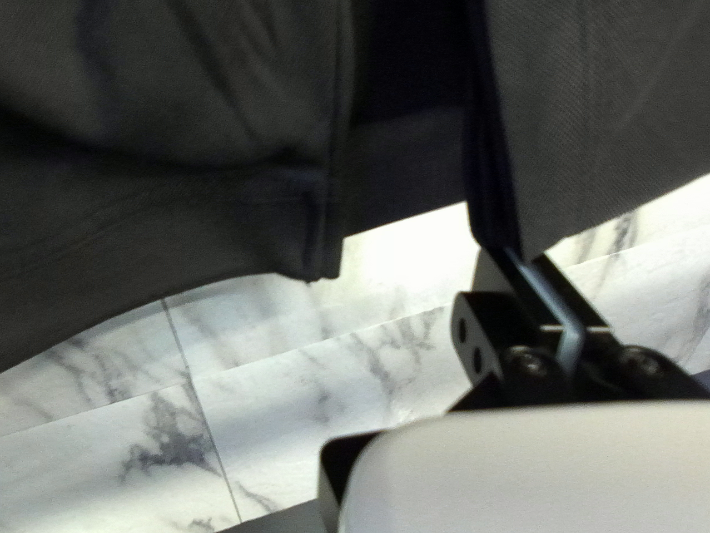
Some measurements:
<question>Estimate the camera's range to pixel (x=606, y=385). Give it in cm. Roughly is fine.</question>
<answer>12 cm from the camera.</answer>
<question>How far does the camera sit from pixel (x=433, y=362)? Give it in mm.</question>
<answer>Somewhere near 311 mm.</answer>
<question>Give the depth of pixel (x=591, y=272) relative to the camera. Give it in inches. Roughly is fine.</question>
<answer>It's roughly 12 in from the lens.</answer>
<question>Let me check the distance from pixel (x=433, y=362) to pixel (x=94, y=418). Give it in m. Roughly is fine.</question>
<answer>About 0.17 m.</answer>
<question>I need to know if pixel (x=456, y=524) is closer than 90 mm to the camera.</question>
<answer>Yes.</answer>
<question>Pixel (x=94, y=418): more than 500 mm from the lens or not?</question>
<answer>No.</answer>
